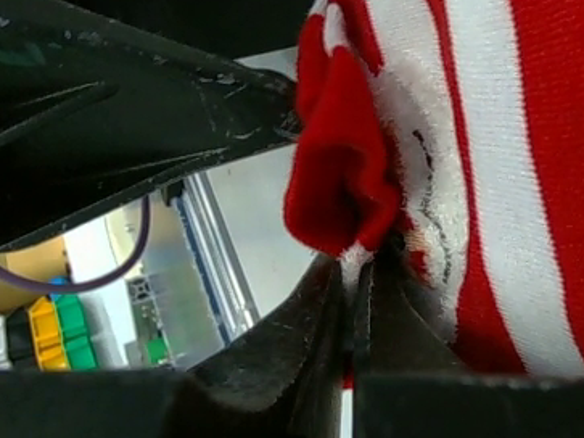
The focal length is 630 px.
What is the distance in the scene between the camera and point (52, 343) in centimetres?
229.6

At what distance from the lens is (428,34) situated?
0.328 feet

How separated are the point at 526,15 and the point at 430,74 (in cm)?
3.0

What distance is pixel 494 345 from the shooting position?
0.319ft

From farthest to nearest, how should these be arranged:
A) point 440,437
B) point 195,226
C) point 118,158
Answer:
point 195,226, point 118,158, point 440,437

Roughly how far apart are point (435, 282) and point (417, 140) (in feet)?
0.084

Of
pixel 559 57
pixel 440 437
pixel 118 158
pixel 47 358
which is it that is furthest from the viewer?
pixel 47 358

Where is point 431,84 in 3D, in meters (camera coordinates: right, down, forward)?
(0.023, -0.022, 0.102)

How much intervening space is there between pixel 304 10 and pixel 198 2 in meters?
0.026

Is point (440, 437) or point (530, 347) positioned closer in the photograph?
point (440, 437)

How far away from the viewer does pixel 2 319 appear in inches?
93.62

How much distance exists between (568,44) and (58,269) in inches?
107.19

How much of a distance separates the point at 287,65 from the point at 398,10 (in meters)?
0.085

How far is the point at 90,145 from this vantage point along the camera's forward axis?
13.8 cm

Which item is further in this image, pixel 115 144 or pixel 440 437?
pixel 115 144

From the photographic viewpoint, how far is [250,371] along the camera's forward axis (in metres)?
0.079

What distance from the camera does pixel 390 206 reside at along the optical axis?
11.7cm

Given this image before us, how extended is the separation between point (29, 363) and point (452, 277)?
2.355m

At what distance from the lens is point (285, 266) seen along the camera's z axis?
24.8 centimetres

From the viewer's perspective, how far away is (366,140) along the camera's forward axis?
0.112 metres

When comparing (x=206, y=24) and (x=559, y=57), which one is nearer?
(x=559, y=57)

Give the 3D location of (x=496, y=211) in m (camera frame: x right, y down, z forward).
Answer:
(0.030, -0.001, 0.089)

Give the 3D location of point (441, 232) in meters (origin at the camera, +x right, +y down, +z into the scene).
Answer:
(0.026, 0.002, 0.108)
